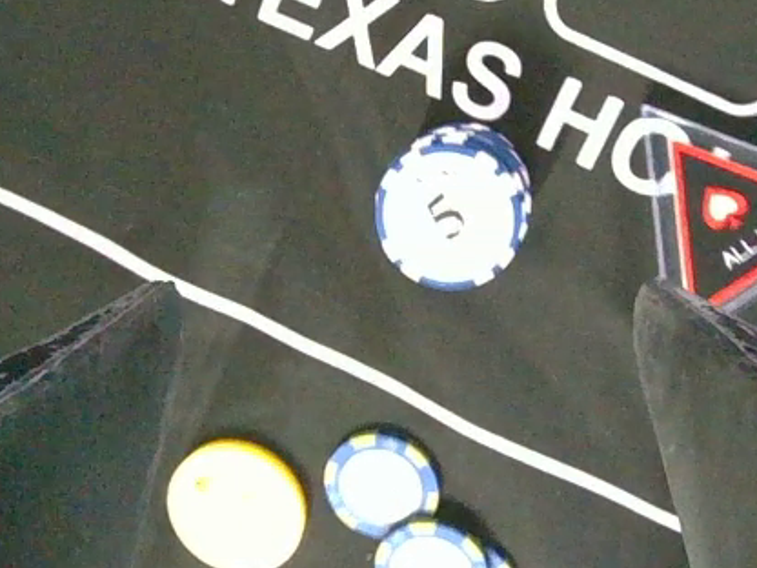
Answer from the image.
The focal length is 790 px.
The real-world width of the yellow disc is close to 5.1 centimeters.
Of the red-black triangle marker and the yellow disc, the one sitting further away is the yellow disc.
